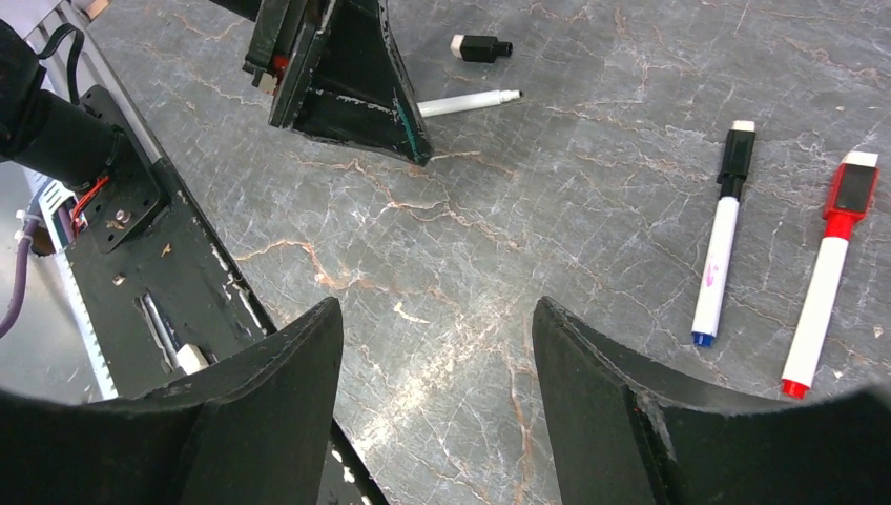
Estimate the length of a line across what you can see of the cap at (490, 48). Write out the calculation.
True size ≈ 4.1 cm
Edges: (451, 48), (512, 48)
Apparent size = 512 - 451 = 61 px
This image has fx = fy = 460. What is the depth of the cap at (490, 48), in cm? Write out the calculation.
Depth = focal length * true size / apparent size = 460 * 4.1 / 61 = 30.9 cm
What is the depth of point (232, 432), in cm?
6.9
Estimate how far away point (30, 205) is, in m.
0.425
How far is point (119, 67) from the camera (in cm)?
46.2
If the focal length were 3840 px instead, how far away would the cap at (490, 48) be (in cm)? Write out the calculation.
Depth = focal length * true size / apparent size = 3840 * 4.1 / 61 = 258.1 cm
